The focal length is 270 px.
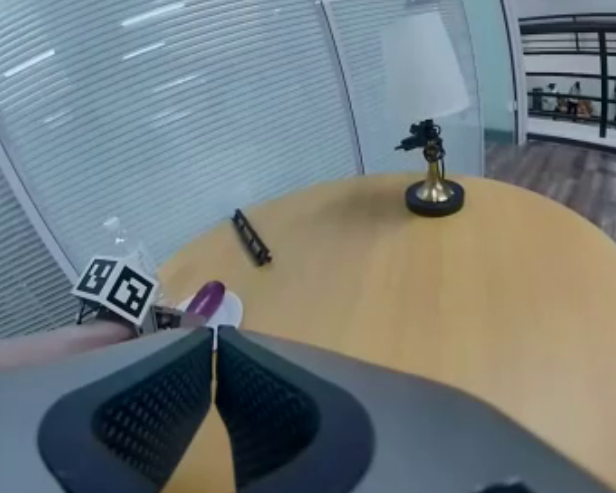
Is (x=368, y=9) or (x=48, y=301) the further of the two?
(x=368, y=9)

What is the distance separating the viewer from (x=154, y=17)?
0.488m

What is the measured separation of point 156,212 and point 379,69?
100.1 cm

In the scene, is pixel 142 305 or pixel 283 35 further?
pixel 283 35

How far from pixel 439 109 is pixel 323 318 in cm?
40.4

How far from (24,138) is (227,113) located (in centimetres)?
58.4

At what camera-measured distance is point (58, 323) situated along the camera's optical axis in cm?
64.7

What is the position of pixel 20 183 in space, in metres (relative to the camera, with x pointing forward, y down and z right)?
(0.436, -0.133, -0.717)

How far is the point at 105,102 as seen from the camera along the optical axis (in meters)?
0.507

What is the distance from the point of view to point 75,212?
1.851 ft

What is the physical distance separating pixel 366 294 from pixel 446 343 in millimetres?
146

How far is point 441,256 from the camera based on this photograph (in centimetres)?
50.5

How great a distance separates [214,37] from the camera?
605mm

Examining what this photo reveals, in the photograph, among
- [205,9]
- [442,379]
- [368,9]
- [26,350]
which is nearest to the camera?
[26,350]

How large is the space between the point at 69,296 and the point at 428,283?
92.9cm

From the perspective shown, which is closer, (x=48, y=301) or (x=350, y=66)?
(x=48, y=301)

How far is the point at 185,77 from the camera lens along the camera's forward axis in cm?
60.5

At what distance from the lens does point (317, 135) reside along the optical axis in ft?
3.066

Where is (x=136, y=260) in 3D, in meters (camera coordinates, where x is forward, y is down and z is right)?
(0.433, 0.035, -0.303)

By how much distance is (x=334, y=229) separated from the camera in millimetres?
650

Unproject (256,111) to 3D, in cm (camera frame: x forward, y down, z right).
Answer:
(76.9, -41.3, -14.2)

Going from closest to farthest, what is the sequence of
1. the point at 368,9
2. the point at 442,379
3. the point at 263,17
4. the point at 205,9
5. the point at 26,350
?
the point at 26,350
the point at 442,379
the point at 205,9
the point at 263,17
the point at 368,9

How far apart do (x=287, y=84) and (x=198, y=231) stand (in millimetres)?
558
